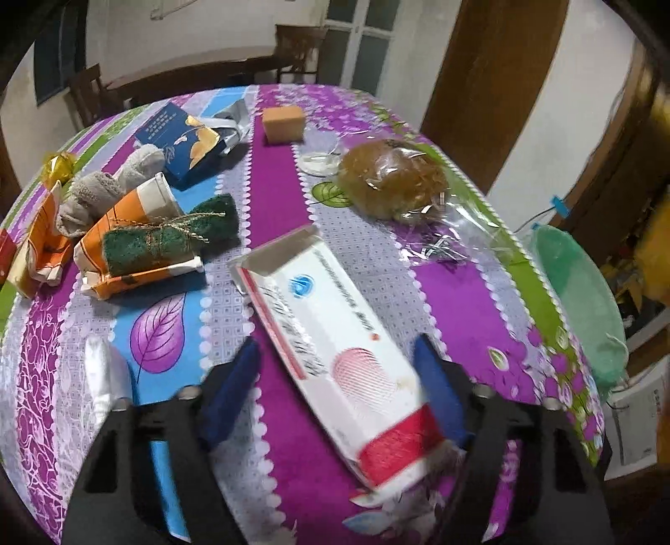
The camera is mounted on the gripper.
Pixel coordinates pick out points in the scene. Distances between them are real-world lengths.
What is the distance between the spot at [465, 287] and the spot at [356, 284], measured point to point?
8.2 centimeters
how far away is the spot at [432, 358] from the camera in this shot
9.9 centimeters
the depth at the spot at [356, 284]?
15.6 centimeters
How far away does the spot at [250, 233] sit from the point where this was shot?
16.8 centimeters
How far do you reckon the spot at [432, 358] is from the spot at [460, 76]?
224.5 centimeters
